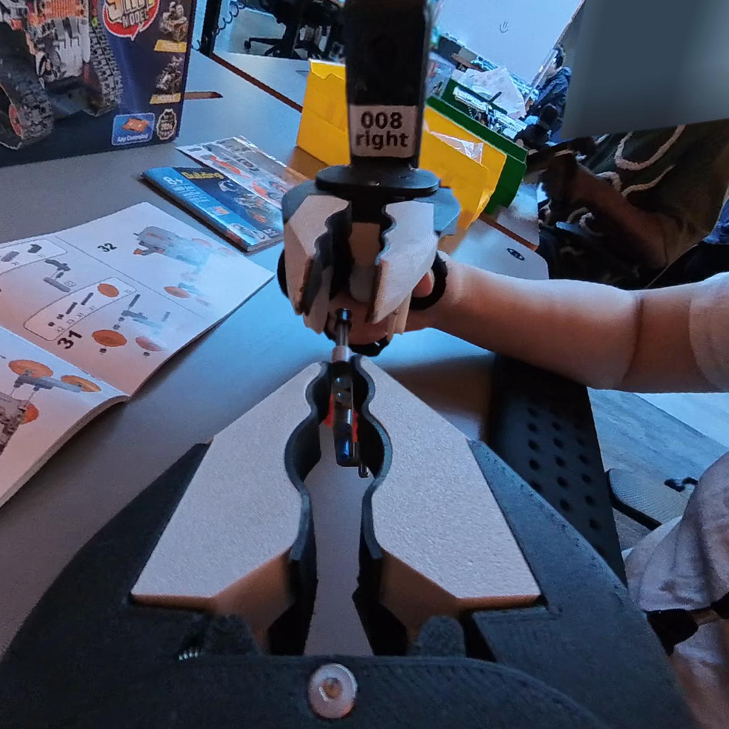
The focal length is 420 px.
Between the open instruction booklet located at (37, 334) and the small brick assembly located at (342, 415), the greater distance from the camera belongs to the open instruction booklet.
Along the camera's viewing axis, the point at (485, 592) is 6.2 cm out.
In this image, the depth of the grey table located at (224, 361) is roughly 26.6 cm.
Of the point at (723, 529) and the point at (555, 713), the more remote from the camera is the point at (723, 529).
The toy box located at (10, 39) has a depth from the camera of 27.7 cm.
